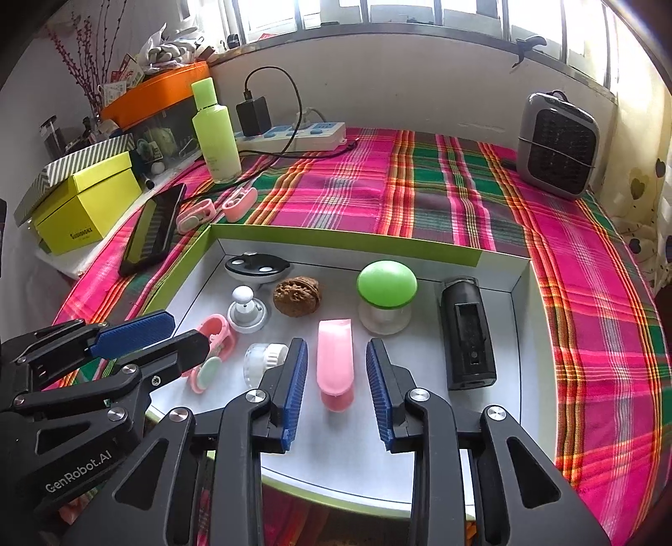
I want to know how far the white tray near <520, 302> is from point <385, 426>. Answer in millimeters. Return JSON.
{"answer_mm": 128}
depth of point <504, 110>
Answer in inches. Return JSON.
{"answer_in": 13}
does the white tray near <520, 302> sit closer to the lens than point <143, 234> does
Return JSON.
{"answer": true}
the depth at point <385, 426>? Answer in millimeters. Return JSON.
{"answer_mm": 73}
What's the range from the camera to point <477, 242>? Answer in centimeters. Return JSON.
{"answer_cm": 19}
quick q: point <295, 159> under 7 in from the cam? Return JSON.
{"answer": false}
